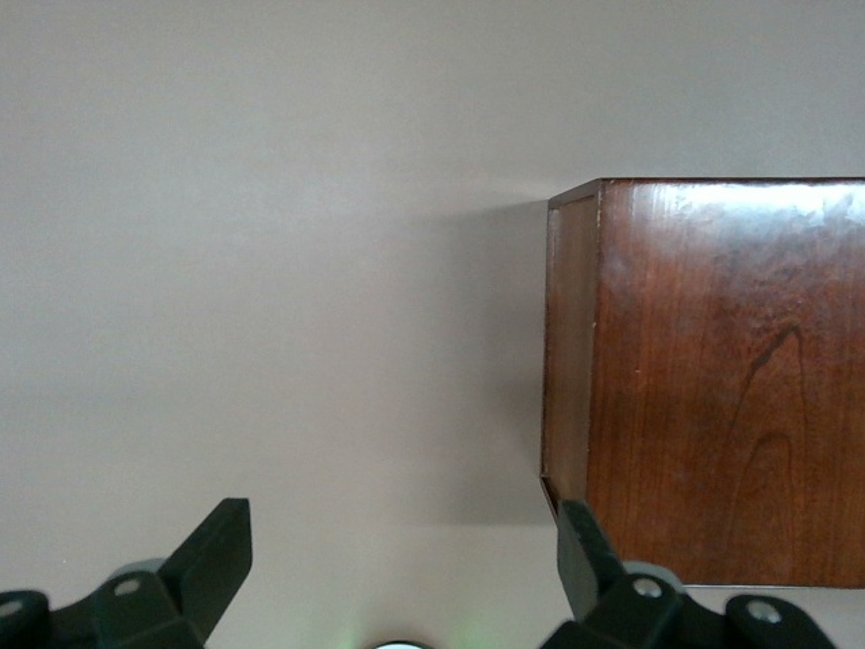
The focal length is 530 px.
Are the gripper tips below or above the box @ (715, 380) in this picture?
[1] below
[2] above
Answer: 1
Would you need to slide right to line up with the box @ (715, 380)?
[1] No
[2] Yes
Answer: 2
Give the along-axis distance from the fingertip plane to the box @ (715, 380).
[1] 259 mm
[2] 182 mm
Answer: 1
